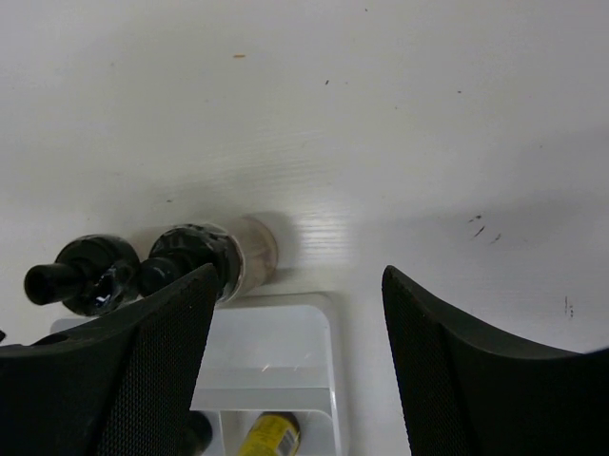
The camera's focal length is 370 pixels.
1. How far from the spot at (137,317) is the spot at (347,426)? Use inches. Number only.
11.3
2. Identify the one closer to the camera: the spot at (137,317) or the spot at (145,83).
spot at (137,317)
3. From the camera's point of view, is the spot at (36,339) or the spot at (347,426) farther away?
spot at (36,339)
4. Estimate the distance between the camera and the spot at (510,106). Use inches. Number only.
11.5
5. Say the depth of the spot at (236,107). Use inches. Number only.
13.5
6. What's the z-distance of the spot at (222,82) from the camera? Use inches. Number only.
13.6
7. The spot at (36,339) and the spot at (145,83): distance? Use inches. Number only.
11.8
